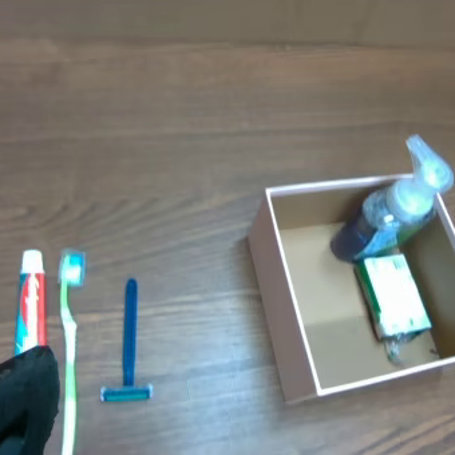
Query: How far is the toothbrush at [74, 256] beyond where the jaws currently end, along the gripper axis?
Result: 303 millimetres.
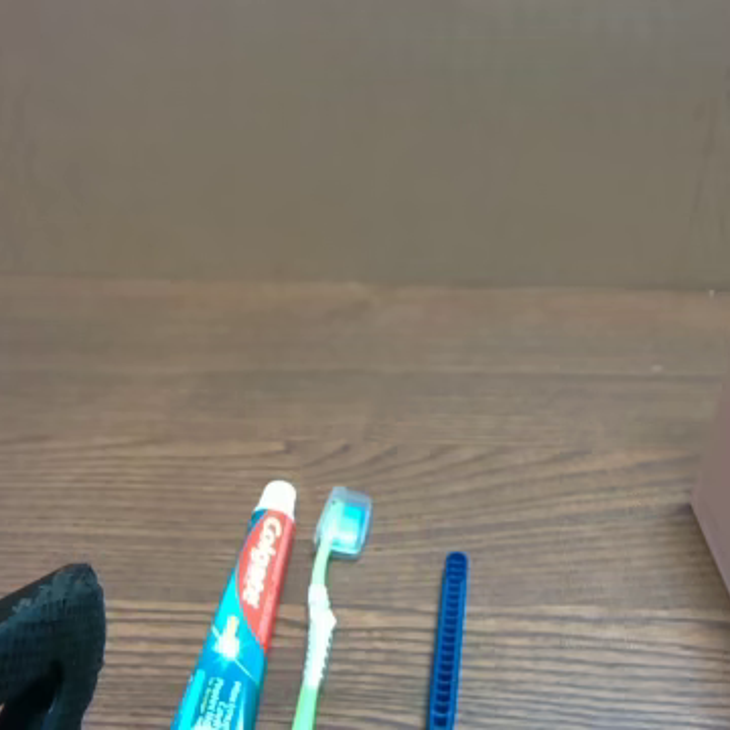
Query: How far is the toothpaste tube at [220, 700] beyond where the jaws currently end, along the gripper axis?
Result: 93 millimetres.
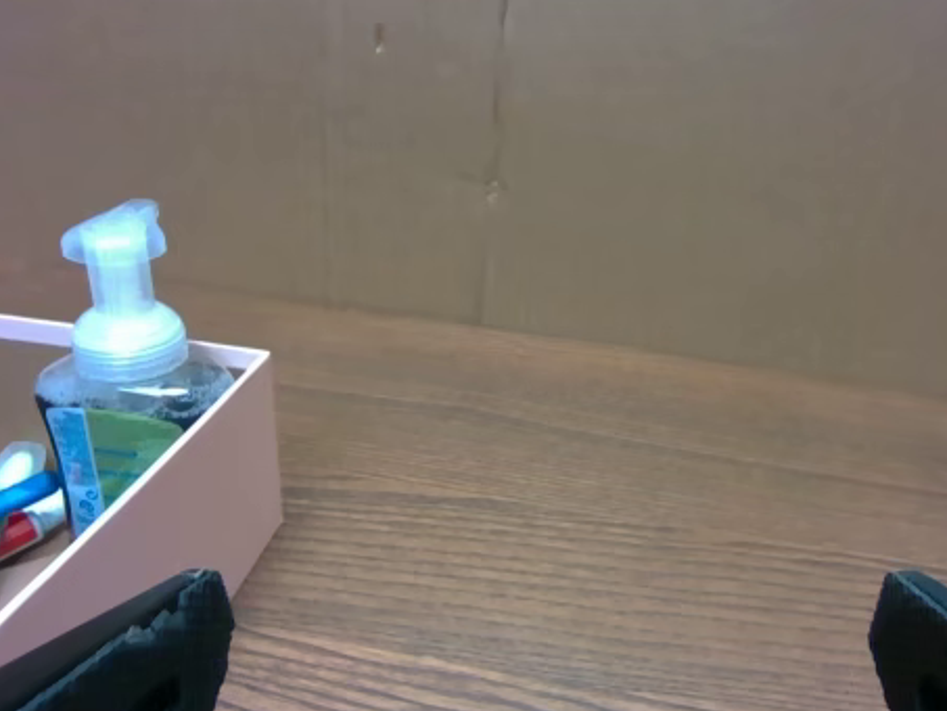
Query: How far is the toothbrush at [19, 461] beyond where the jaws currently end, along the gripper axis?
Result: 210 millimetres.
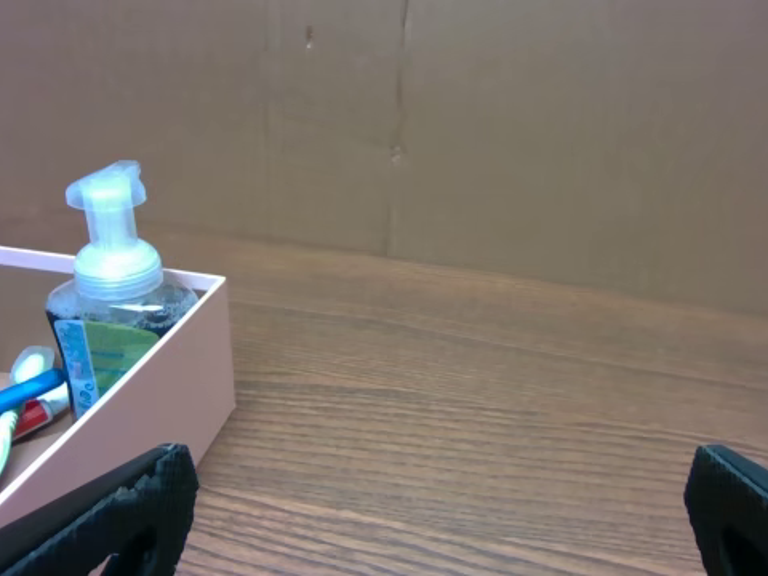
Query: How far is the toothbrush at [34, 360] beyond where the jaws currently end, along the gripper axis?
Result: 211 millimetres.
